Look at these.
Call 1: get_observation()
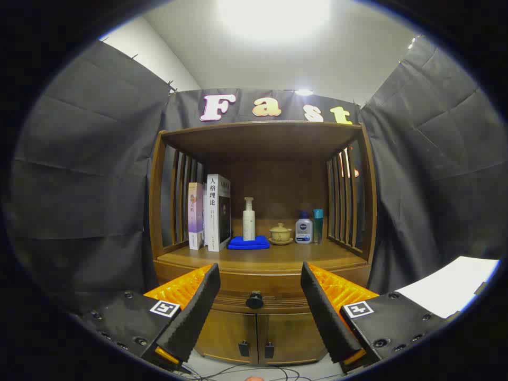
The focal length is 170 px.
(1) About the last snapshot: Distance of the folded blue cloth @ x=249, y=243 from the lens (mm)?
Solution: about 524 millimetres
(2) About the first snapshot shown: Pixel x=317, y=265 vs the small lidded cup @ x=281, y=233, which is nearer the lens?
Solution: pixel x=317, y=265
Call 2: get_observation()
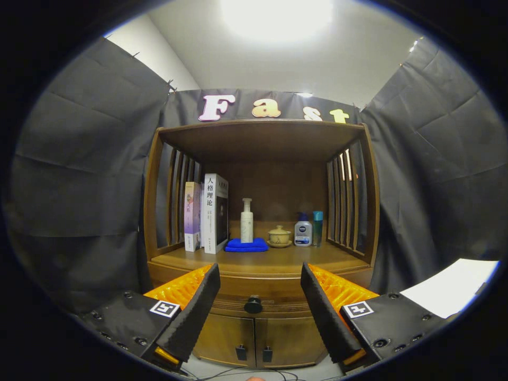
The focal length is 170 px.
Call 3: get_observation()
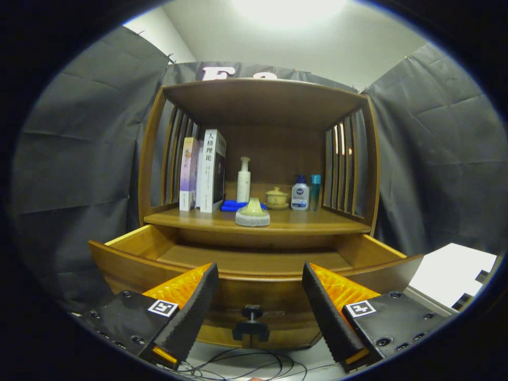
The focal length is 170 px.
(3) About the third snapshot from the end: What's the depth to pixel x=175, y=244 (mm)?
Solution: about 469 millimetres
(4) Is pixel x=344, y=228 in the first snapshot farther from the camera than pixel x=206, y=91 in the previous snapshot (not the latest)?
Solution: no
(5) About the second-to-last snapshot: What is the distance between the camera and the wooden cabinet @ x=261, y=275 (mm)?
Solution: about 317 millimetres
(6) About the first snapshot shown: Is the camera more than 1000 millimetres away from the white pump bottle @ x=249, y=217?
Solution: no
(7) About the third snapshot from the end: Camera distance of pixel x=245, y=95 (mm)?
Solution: about 1291 millimetres
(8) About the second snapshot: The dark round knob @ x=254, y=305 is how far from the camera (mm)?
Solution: about 264 millimetres
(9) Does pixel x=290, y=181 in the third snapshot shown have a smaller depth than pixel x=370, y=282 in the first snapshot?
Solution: yes
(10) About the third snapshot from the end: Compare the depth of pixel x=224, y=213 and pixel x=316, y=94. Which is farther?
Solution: pixel x=316, y=94
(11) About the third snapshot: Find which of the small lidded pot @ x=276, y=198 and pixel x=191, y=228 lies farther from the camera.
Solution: the small lidded pot @ x=276, y=198
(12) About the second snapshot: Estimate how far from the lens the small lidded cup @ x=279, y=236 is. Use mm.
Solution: about 540 millimetres
